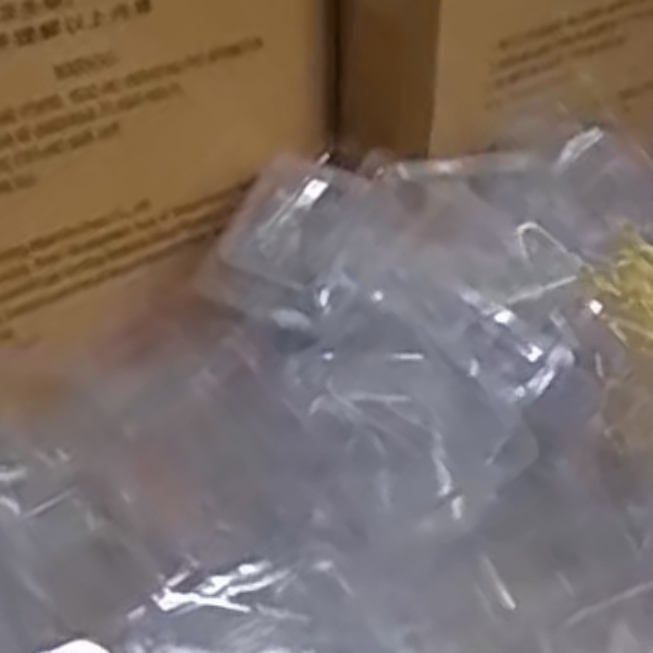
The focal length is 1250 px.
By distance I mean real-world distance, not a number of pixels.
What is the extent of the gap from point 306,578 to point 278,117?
0.823ft

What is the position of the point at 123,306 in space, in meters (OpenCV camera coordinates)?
(-0.099, -0.011, 0.625)

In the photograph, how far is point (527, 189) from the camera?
1.920 feet

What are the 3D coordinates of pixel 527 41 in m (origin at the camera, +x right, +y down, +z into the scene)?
(0.106, -0.151, 0.648)

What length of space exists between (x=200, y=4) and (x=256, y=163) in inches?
3.68

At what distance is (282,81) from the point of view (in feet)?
2.073

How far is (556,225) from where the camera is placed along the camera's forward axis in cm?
59.5

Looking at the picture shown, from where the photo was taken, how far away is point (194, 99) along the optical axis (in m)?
0.603

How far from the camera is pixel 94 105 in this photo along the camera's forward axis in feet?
1.869

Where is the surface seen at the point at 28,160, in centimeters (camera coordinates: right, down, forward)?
(-13.2, -7.5, 56.3)

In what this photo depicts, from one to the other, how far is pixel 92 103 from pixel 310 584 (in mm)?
236

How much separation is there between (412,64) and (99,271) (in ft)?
0.608

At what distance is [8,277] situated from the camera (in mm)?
584

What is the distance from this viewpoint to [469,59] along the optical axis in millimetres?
619

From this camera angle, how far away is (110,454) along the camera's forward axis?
0.548 metres

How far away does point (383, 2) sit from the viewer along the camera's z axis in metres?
0.621
